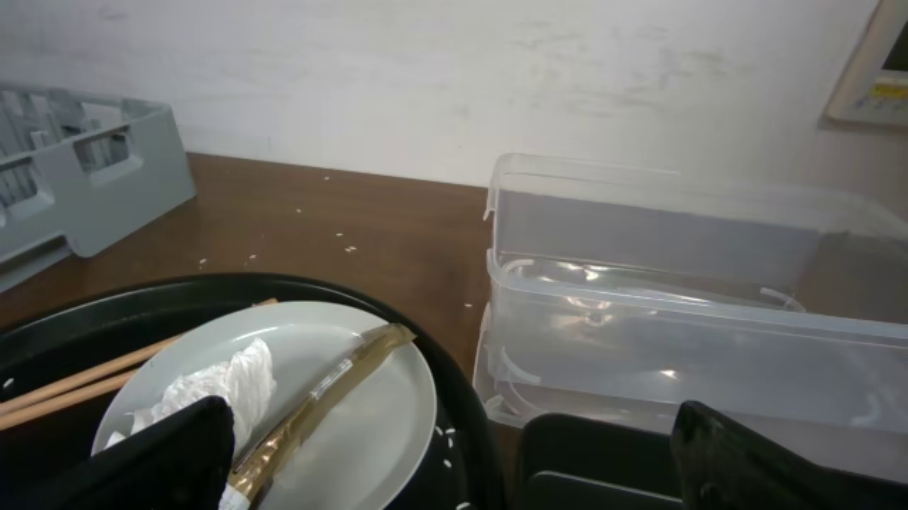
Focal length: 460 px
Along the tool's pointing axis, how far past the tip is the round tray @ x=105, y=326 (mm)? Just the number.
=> 216
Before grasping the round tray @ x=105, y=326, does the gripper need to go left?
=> Yes.
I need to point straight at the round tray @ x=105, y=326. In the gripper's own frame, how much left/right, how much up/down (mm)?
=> 261 left; 122 down
